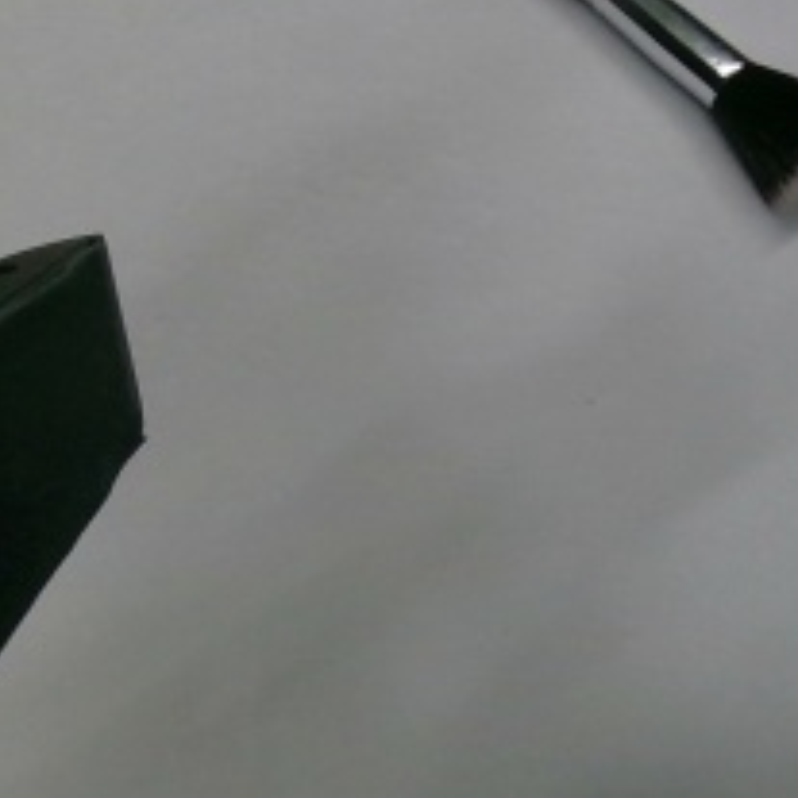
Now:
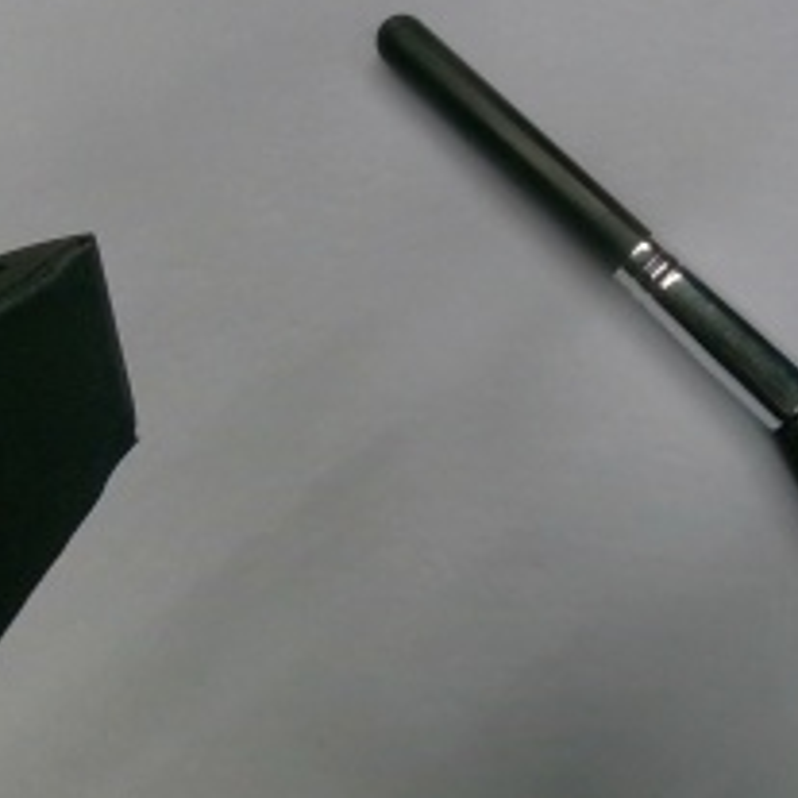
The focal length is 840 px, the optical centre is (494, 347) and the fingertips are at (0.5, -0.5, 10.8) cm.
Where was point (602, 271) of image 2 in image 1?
out of view
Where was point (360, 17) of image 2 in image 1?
out of view
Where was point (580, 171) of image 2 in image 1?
out of view
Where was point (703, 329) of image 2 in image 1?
[648, 19]
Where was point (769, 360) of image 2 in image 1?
[700, 36]
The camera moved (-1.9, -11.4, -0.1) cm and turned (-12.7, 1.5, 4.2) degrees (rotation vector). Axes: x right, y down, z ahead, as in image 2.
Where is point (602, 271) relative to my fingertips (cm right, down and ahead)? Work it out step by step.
Same point in image 1: out of view, so can't triangulate
Depth ≈ 18.0 cm
Right of the camera = (x - centre x) * depth / focal length = (602 - 494) * 18.0 / 840 = 2.3 cm
Down from the camera = (y - centre y) * depth / focal length = (271 - 347) * 18.0 / 840 = -1.6 cm
Offset = (right, down, depth) - fingertips = (2.3, -1.6, 18.0) - (0.5, -0.5, 10.8) = (1.8, -1.1, 7.2) cm
Between the fingers? no
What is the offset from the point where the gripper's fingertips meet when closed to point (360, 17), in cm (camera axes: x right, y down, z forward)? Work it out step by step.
Same point in image 1: out of view, so can't triangulate
Depth ≈ 18.8 cm
Right of the camera = (x - centre x) * depth / focal length = (360 - 494) * 18.8 / 840 = -3.0 cm
Down from the camera = (y - centre y) * depth / focal length = (17 - 347) * 18.8 / 840 = -7.4 cm
Offset = (right, down, depth) - fingertips = (-3.0, -7.4, 18.8) - (0.5, -0.5, 10.8) = (-3.5, -6.9, 8.0) cm
Between the fingers? no
